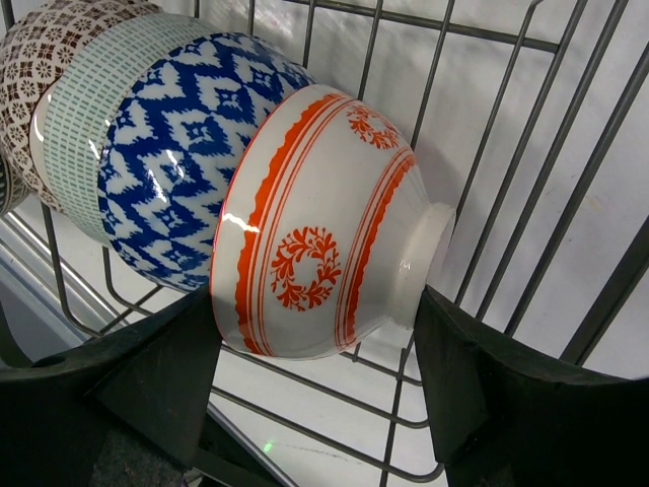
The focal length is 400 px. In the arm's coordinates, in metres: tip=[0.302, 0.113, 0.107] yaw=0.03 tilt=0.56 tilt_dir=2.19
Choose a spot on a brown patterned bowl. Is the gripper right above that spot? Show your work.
Brown patterned bowl: pixel (44, 41)
Where the gripper would land: (318, 291)
Gap right in the image ≈ -0.111 m
Gap up in the image ≈ 0.086 m
Image right, in the arm's axes = (cos(yaw), sin(yaw)) = (cos(0.03), sin(0.03)) = (1.000, 0.030)
Image up, in the arm's axes = (-sin(yaw), cos(yaw)) = (-0.030, 1.000)
Move = gap right × image right + gap up × image up = -0.111 × (1.000, 0.030) + 0.086 × (-0.030, 1.000) = (-0.114, 0.083) m
Goal = tip + move = (0.302, 0.113) + (-0.114, 0.083) = (0.188, 0.196) m
Distance to move = √((-0.114)² + 0.083²) = 0.141 m
Lined up (within 0.02 m)? 0.141 ≥ 0.02, so no
